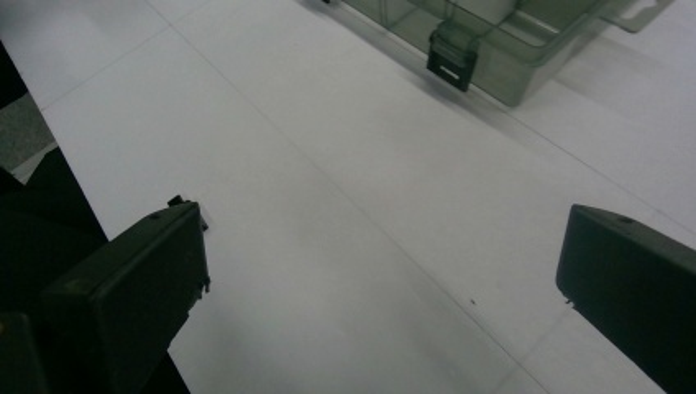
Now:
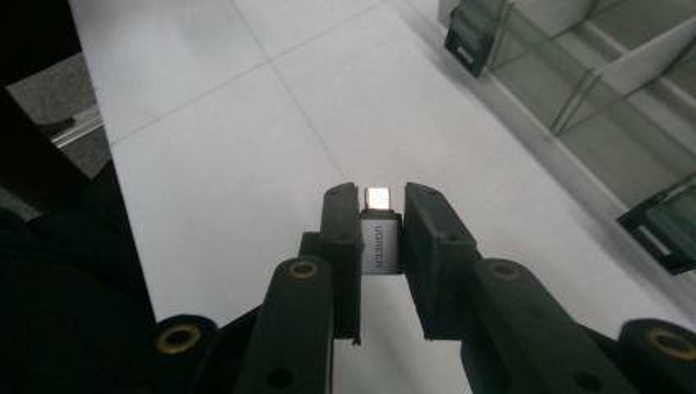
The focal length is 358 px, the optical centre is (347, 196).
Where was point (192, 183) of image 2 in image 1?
[116, 121]
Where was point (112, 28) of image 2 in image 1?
[29, 26]
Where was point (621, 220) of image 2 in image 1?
[430, 66]
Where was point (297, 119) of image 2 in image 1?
[197, 60]
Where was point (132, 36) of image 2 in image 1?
[49, 29]
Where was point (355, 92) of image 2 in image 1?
[240, 33]
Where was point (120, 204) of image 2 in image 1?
[60, 174]
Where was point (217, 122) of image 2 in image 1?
[132, 76]
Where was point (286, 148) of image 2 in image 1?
[190, 81]
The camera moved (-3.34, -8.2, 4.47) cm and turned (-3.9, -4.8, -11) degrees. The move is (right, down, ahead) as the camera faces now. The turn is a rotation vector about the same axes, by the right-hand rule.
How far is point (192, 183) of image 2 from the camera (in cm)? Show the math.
Same point in image 1: (116, 121)
Lens distortion: small
Corrected for the turn = (116, 121) rotated by (3.9, 4.8, 11) degrees = (172, 60)
Disparity in y = 60 - 183 = -123 px
Pixels from centre = 60 - 196 = -136 px
Depth = (focal length × move down - pixels from centre × move ahead) / disparity = (358 × (-8.2) - (-136) × 4.47) / (-123) = (-2935.6 - (-607.92)) / (-123) = -2327.68 / (-123) = 18.9 cm
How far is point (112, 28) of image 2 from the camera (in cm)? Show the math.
Same point in image 1: (29, 26)
Lens distortion: small
Corrected for the turn = (29, 26) rotated by (3.9, 4.8, 11) degrees = (106, -47)
Disparity in y = -47 - 28 = -75 px
Pixels from centre = -47 - 196 = -243 px
Depth = (focal length × move down - pixels from centre × move ahead) / disparity = (358 × (-8.2) - (-243) × 4.47) / (-75) = (-2935.6 - (-1086.21)) / (-75) = -1849.39 / (-75) = 24.7 cm
